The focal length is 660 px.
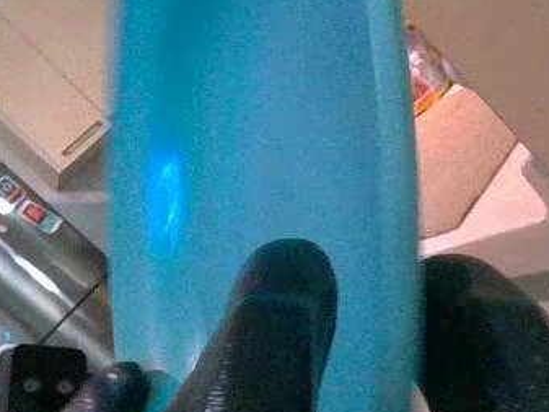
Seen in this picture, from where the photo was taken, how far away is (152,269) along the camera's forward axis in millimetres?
268

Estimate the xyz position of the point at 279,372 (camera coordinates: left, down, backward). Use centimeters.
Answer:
(0.0, 1.7, -6.6)

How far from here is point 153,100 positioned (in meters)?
0.235

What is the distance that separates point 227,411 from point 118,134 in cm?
20.8

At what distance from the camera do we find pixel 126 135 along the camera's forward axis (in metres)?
0.253

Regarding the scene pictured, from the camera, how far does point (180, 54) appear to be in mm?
216

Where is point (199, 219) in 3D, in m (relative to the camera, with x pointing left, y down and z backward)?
(0.025, 0.004, -0.224)

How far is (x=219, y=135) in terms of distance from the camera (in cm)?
19.9

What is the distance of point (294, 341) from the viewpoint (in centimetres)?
7.0

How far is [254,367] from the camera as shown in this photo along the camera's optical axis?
0.066 meters

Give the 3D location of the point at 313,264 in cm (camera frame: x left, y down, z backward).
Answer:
(-0.5, 0.8, -8.6)

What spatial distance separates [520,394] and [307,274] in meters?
0.030

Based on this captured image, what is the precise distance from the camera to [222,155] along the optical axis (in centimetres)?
19.9

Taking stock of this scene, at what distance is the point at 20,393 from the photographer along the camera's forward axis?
26.9 centimetres
